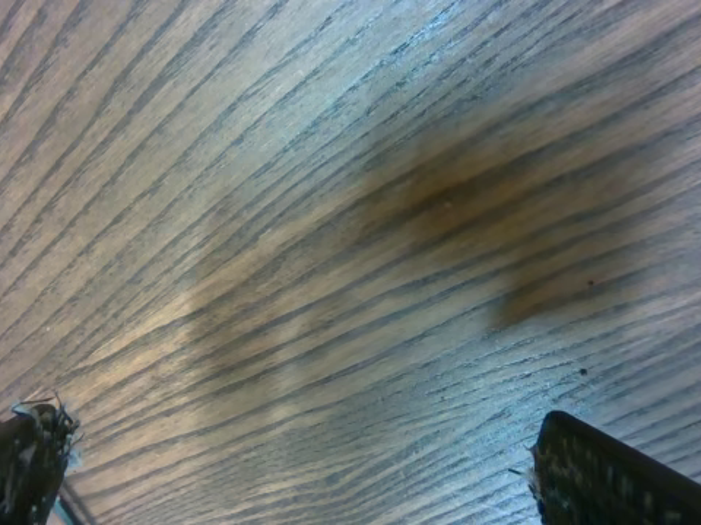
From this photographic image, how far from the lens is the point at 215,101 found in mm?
123

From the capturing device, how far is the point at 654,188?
0.363 ft

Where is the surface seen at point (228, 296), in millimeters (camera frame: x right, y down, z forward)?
(-36, 10, 138)

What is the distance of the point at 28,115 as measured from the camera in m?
0.13

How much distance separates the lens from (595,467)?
0.263 ft

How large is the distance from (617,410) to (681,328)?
2.6 centimetres

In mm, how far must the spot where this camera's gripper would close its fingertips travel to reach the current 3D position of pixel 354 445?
55

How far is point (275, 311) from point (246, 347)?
0.02m

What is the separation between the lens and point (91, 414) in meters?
0.16

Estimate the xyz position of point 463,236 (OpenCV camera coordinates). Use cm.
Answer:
(2.8, -0.6, 12.1)

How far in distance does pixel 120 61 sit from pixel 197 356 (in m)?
0.09

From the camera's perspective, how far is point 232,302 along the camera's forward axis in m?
0.14

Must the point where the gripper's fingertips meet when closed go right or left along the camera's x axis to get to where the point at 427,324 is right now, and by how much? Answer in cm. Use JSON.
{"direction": "right", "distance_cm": 2.9}

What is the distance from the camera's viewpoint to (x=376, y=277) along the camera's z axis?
12.8 cm

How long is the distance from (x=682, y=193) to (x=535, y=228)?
0.03 meters

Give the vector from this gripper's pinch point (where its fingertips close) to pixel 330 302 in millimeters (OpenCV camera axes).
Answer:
(3, -23, 38)

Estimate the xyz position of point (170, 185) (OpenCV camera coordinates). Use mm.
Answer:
(-52, -22, 132)

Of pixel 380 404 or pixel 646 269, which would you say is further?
pixel 380 404

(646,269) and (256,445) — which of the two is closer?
(646,269)

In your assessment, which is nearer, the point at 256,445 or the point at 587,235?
the point at 587,235

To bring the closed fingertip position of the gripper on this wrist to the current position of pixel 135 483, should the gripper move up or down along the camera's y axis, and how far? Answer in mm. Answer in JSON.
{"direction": "down", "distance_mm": 47}

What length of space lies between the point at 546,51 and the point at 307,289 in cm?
8.1

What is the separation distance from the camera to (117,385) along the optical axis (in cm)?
15.6

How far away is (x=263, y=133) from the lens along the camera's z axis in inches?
4.84
